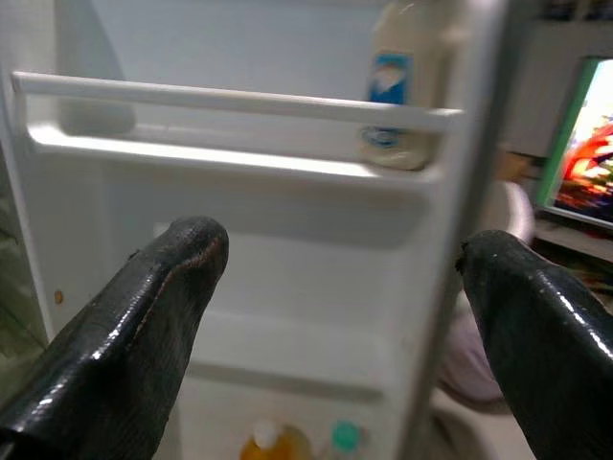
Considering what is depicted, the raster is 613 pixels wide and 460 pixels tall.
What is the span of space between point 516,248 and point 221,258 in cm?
7.0

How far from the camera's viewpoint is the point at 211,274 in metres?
0.091

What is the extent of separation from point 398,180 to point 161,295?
20.6 cm

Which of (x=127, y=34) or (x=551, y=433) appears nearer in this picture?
(x=551, y=433)

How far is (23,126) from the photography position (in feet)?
0.817

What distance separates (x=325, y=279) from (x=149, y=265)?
257 mm

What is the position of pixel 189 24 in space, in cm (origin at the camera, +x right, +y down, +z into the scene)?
(-8.3, -14.4, 27.1)

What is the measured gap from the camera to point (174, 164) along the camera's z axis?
10.24 inches

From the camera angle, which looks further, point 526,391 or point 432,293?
point 432,293

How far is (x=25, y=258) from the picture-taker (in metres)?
0.289

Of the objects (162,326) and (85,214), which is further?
(85,214)

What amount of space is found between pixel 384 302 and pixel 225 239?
240 mm

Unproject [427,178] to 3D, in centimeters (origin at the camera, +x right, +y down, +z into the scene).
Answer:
(7.8, -3.1, 24.5)

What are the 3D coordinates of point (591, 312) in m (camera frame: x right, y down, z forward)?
(0.048, 0.014, 0.064)

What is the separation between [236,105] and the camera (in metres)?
0.238

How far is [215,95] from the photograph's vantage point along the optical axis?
0.237 m

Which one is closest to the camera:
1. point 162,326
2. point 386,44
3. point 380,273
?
point 162,326

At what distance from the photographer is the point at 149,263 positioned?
0.071 metres

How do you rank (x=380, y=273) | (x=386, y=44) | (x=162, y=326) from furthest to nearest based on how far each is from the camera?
(x=380, y=273)
(x=386, y=44)
(x=162, y=326)

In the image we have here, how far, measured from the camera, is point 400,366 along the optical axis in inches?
12.39

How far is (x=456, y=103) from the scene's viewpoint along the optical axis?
0.722 feet

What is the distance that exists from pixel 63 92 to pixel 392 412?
340 millimetres

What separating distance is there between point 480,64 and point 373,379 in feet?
0.819
